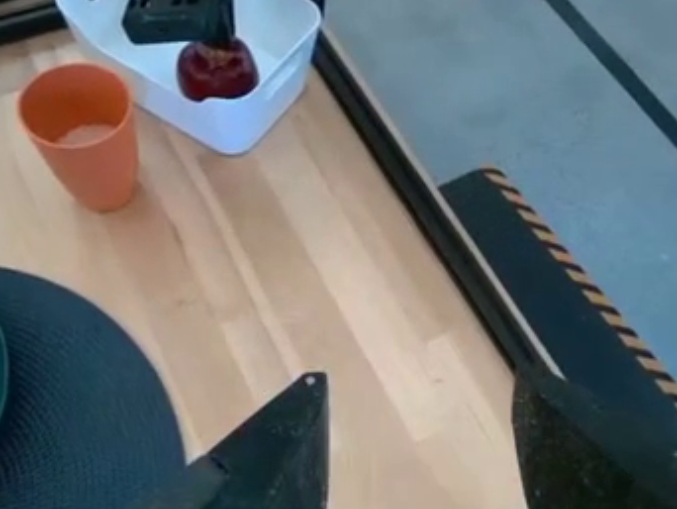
### Does the cup at pixel (78, 98) surpass 10 centimetres in width?
no

### Could you check which is nearer to the camera, the white bin or the cup at pixel (78, 98)?
the cup

### Length of the straight line joining the white bin at pixel (276, 14) and the cup at pixel (78, 98)? (Unit: cm) No need to be exact. Don't use digits.
nineteen centimetres

